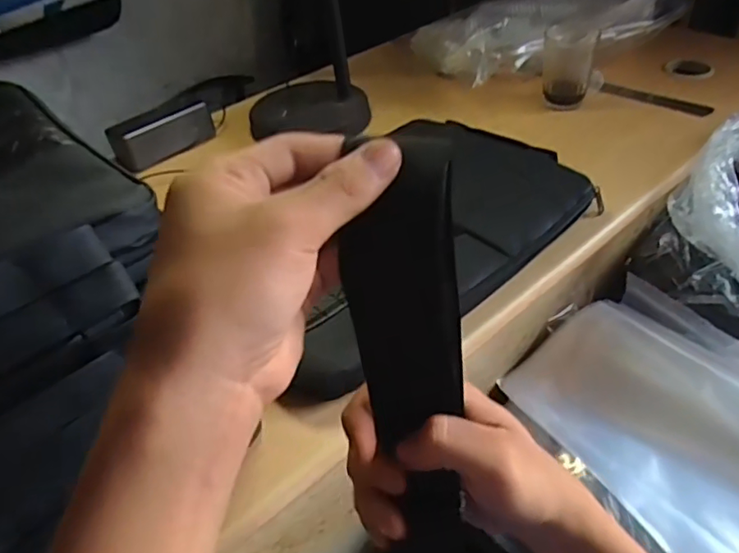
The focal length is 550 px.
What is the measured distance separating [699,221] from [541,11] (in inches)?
18.59

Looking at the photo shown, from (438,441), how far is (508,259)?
285 millimetres

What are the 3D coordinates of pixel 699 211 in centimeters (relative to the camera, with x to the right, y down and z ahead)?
(34.5, -6.8, 56.7)

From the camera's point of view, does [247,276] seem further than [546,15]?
No

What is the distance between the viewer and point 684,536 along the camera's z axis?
461mm

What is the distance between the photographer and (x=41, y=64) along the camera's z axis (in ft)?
3.669

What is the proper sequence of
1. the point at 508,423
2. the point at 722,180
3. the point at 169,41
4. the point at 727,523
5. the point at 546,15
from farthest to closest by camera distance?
1. the point at 169,41
2. the point at 546,15
3. the point at 722,180
4. the point at 727,523
5. the point at 508,423

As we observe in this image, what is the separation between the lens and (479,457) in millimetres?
241

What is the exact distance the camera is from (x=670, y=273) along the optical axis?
2.019 feet

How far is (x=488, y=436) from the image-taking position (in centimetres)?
24.8

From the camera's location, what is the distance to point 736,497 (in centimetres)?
47.6

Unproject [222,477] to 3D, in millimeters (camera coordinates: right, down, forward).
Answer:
(-50, 68, 189)

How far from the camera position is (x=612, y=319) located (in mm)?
619

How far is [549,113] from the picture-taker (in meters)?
0.743

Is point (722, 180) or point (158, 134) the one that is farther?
point (158, 134)

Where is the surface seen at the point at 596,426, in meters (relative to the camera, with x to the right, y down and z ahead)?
(0.229, 0.151, 0.551)

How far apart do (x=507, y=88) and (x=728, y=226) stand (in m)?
0.367

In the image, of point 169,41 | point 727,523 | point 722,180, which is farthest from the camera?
point 169,41

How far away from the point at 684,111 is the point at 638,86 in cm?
9.1

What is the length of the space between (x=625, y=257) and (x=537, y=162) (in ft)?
0.624

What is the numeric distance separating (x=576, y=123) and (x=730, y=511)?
0.482m

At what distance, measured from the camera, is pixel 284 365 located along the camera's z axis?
0.206 m

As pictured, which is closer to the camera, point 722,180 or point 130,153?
point 722,180
